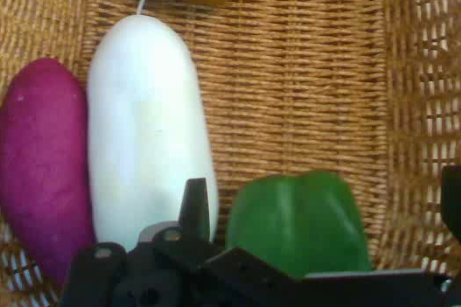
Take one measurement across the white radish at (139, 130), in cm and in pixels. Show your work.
Actual span ≈ 5.6 cm
Opposite edges: (88, 137), (204, 122)
Apparent span = sqrt((204 - 88)^2 + (137 - 122)^2) = 117 px
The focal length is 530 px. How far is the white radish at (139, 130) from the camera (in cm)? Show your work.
Distance = focal length * actual span / apparent span = 530 * 5.6 / 117 = 25.4 cm
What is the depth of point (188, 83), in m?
0.261
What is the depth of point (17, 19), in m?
0.266
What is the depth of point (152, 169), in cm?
24.0
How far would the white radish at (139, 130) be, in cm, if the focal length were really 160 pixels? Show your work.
Distance = focal length * actual span / apparent span = 160 * 5.6 / 117 = 7.7 cm
